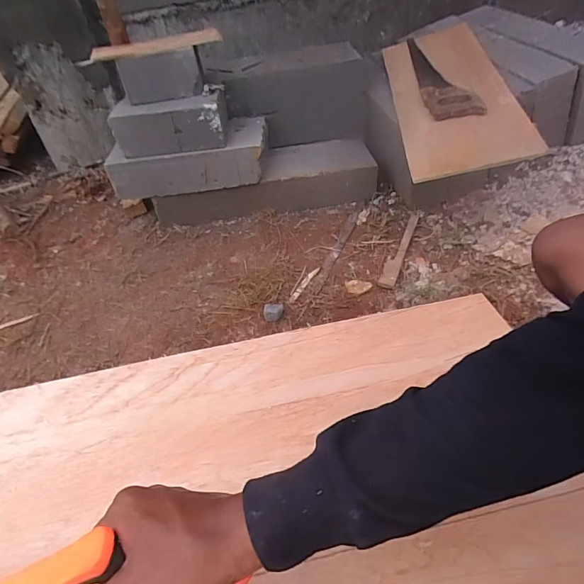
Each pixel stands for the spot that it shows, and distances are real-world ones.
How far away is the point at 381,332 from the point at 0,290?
3.005 ft

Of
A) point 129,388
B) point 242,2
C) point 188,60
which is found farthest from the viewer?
point 242,2

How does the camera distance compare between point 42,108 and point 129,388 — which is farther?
point 42,108

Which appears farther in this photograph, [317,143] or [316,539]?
[317,143]

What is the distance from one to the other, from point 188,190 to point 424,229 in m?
0.586

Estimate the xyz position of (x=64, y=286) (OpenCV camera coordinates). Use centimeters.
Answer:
(-53.3, -1.2, 93.3)

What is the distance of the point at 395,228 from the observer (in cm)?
97.4

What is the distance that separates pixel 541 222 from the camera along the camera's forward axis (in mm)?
875

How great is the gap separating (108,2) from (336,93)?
1.831 feet

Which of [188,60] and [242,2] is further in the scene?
[242,2]

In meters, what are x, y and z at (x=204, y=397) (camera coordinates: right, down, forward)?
(-0.098, 0.119, 0.448)

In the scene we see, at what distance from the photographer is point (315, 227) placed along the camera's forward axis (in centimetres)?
101.8

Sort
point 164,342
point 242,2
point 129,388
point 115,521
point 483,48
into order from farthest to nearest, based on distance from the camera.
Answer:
point 242,2, point 483,48, point 164,342, point 129,388, point 115,521

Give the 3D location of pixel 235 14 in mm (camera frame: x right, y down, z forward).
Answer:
(-176, -867, 1246)

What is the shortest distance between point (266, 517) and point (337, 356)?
0.258 m

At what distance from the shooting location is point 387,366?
0.465 metres

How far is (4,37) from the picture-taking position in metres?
1.115

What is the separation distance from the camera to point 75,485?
0.386 meters

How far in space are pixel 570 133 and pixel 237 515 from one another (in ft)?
3.688

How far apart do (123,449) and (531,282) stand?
0.773m

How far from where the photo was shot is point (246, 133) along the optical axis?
100.4 centimetres

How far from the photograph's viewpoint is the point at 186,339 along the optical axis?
78.3cm

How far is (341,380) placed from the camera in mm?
456
